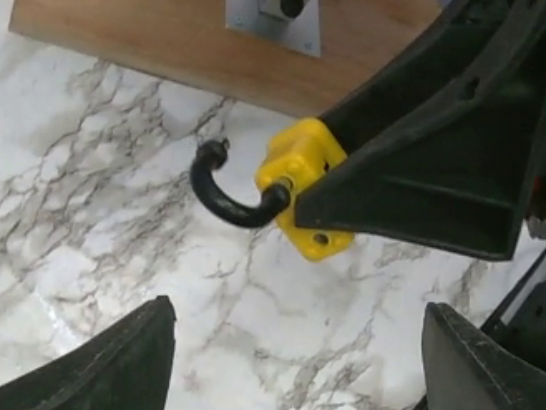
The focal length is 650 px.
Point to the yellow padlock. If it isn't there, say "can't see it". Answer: x=317, y=141
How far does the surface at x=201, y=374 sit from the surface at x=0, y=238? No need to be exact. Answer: ~17 cm
